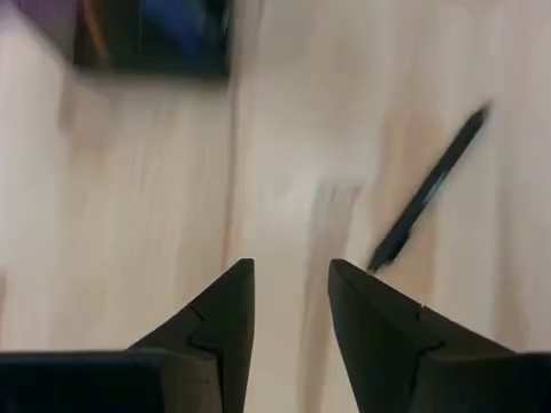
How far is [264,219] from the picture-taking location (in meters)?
0.25

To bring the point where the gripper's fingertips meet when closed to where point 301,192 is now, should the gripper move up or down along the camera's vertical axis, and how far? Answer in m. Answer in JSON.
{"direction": "up", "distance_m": 0.030}

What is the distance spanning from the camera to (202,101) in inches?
10.02

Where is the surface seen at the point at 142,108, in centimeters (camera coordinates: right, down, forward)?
(-9.1, -6.7, 25.1)

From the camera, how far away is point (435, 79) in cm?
27.0

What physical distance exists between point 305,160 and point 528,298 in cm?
18.3

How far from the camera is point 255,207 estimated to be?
25.3 centimetres

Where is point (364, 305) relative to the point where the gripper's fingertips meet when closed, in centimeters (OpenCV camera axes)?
(1.3, 0.0, -3.1)

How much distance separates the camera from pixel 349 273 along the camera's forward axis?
0.311 feet

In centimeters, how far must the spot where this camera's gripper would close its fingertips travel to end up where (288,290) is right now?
14.6

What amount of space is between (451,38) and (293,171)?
151 mm

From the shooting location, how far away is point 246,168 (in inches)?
10.00

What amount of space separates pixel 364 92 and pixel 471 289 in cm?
15.6

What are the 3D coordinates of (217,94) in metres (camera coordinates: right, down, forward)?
(-0.040, -0.077, 0.256)

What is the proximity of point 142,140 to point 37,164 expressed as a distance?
0.07m

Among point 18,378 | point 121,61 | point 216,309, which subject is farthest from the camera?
point 121,61

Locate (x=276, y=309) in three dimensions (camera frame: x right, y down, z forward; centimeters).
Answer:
(0.0, 6.9, 24.9)

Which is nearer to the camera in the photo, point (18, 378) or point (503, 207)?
point (18, 378)

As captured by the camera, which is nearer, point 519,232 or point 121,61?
point 121,61

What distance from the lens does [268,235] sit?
25.2 centimetres

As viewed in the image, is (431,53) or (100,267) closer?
(100,267)

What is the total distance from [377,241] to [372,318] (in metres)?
0.19

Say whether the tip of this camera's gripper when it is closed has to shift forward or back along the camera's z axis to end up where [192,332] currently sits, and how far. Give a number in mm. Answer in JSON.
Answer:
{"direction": "back", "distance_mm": 47}

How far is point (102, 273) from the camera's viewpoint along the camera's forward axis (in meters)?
0.24

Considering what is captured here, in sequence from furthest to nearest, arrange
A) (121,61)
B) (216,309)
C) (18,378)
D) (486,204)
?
(486,204)
(121,61)
(216,309)
(18,378)

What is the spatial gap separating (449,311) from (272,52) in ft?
0.71

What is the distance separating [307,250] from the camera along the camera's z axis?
0.832 feet
